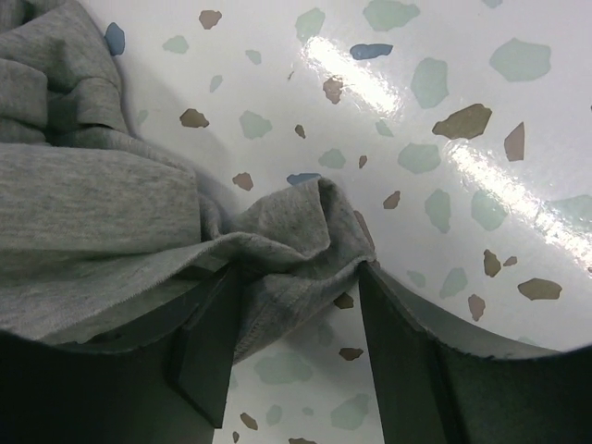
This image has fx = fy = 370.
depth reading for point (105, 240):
13 centimetres.
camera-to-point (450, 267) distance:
14 centimetres.
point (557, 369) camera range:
4 centimetres.
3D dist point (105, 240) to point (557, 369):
13 centimetres.
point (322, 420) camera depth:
16 centimetres.
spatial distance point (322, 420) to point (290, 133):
13 centimetres.
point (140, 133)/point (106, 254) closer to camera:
Point (106, 254).
